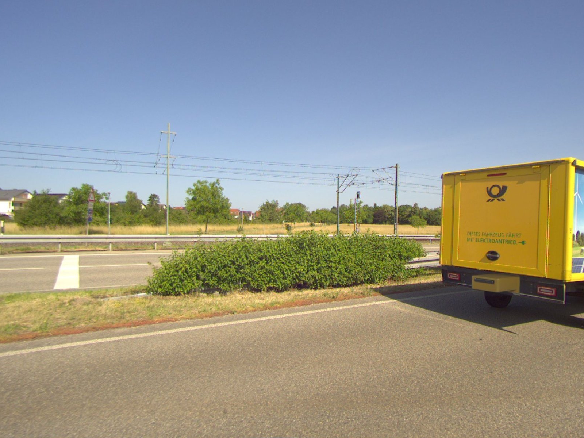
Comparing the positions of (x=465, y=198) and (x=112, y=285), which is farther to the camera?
(x=112, y=285)

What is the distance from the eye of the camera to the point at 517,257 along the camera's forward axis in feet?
13.3

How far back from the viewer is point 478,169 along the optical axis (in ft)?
14.6

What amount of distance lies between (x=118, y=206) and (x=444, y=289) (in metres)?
66.0

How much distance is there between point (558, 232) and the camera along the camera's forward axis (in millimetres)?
4580

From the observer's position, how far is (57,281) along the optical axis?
860cm

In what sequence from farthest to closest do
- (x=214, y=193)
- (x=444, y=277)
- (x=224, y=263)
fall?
(x=214, y=193) > (x=224, y=263) > (x=444, y=277)

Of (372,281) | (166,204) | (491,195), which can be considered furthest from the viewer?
(166,204)

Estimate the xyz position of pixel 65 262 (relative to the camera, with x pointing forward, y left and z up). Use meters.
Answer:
(11.50, 7.38, -1.38)

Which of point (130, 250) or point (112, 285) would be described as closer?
point (112, 285)

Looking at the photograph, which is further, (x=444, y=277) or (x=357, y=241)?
(x=357, y=241)

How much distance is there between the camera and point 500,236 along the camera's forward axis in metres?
4.20

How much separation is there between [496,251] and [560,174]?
129 centimetres

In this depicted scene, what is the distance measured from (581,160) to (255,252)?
6.00m

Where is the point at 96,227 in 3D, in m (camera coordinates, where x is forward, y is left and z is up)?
(44.72, 24.73, -1.09)

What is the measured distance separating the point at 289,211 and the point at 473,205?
43581 mm

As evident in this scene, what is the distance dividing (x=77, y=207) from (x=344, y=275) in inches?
1447

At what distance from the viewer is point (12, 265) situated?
1064 cm

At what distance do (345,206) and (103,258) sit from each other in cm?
4508

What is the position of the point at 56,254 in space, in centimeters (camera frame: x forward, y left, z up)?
(1361, 911, -134)

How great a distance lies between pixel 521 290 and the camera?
451cm

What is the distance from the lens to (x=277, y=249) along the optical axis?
8.50m

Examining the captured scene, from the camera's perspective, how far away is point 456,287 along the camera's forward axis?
15.6 feet
